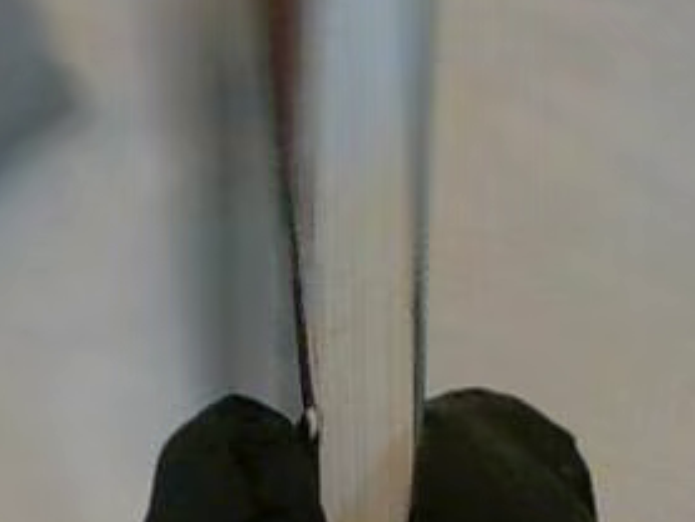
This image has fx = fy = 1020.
distance camera to point (x=151, y=166)	16.6 in
nearest to cam (point (x=38, y=249)|point (x=136, y=141))	point (x=38, y=249)
depth at point (x=513, y=422)	3.3 in
